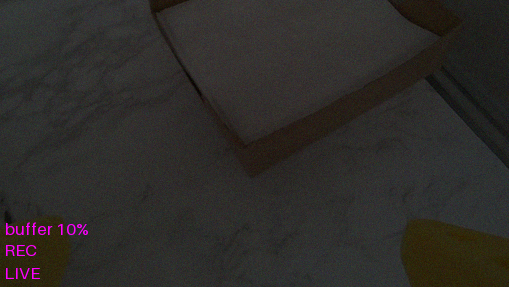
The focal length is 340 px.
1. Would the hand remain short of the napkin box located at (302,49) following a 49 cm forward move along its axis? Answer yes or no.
No.
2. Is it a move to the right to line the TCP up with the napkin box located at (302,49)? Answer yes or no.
Yes.
